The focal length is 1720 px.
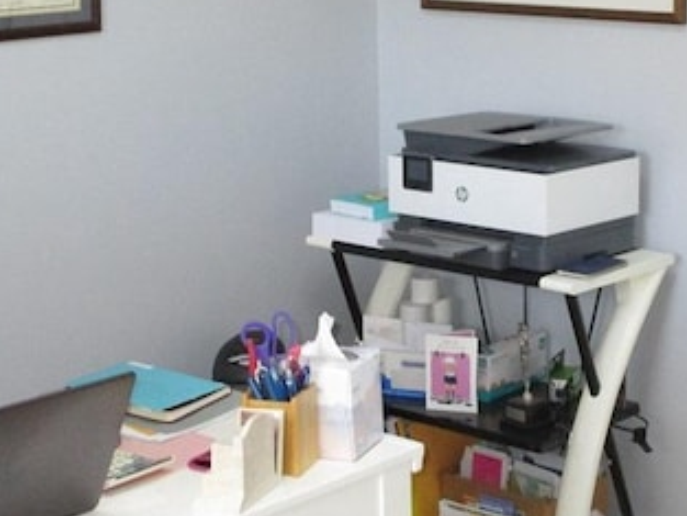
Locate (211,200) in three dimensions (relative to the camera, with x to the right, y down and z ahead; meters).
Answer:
(-0.30, -0.13, 4.03)

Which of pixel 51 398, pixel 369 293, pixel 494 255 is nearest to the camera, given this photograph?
pixel 51 398

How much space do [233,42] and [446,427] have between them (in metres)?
1.02

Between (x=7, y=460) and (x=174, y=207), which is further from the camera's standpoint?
(x=174, y=207)

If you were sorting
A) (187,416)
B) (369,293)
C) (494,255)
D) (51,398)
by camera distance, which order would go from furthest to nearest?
(369,293)
(494,255)
(187,416)
(51,398)

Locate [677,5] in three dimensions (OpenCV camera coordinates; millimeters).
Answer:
(727, -550, 3706)

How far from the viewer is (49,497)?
230 centimetres

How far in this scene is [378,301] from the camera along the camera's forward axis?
164 inches

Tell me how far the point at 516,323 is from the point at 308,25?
2.91 ft

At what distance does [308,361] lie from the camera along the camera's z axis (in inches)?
101

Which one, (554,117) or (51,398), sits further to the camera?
(554,117)

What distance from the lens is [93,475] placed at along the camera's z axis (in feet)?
7.68

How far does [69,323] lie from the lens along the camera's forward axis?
3.78 m

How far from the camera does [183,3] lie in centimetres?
390

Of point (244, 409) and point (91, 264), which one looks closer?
point (244, 409)

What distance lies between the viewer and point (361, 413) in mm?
2596

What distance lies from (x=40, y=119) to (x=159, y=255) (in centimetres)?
46

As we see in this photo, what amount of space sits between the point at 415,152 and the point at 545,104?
44 centimetres

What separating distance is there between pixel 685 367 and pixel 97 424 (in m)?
1.93

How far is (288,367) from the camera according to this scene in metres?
2.54

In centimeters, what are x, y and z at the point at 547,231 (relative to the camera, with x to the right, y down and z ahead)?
(42, -5, 355)

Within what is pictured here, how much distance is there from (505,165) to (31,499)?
1.59 m

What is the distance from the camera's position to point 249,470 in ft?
7.94
